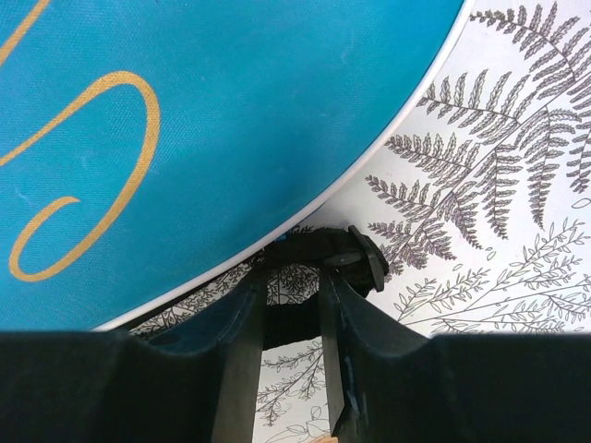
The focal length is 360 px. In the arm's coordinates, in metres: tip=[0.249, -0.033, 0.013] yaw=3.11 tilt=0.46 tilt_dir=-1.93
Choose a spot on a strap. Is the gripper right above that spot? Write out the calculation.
Strap: pixel (349, 253)
Going straight down, the gripper lands at: (290, 266)
Offset right in the image ≈ 0.023 m
Offset up in the image ≈ 0.010 m
Image right, in the arm's axes = (cos(yaw), sin(yaw)) = (cos(3.11), sin(3.11)) = (-1.000, 0.032)
Image up, in the arm's axes = (-sin(yaw), cos(yaw)) = (-0.032, -1.000)
Move = offset right × image right + offset up × image up = 0.023 × (-1.000, 0.032) + 0.010 × (-0.032, -1.000) = (-0.023, -0.009) m
Goal = tip + move = (0.249, -0.033) + (-0.023, -0.009) = (0.226, -0.042) m
Length of the move = √((-0.023)² + (-0.009)²) = 0.025 m
Lined up (within 0.02 m)? 0.025 ≥ 0.02, so no
